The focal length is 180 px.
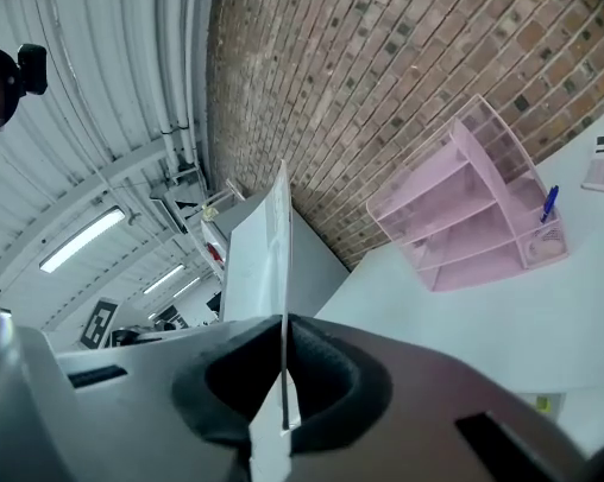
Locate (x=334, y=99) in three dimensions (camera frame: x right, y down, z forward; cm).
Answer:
(14.4, -57.5, 61.1)

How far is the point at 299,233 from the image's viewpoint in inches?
43.95

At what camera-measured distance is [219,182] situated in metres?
1.968

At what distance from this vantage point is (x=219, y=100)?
1.036 m

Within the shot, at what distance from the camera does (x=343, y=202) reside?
3.100ft

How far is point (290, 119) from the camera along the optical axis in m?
0.807

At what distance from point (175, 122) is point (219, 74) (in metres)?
0.667

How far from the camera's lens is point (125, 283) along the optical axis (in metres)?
2.771

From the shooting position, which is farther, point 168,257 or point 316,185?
point 168,257

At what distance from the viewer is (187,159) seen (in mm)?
1511

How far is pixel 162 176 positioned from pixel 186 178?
15.52 inches

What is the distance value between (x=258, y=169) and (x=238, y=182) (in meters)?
0.466

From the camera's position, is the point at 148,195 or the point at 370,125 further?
the point at 148,195

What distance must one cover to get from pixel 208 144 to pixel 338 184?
1.521 metres

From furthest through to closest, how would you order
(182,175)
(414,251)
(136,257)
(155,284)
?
1. (155,284)
2. (136,257)
3. (182,175)
4. (414,251)

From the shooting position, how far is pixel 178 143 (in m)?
1.362

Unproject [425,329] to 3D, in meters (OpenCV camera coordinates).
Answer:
(0.264, 0.190, 0.332)
